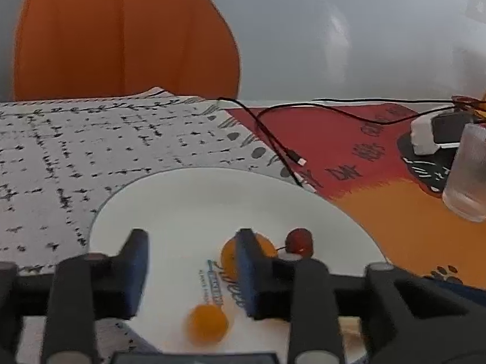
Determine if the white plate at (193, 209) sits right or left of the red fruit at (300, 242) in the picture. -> left
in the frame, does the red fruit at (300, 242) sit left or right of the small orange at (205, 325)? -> right
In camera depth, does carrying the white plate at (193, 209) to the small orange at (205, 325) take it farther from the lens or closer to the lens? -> closer
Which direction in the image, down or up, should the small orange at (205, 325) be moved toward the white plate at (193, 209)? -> up
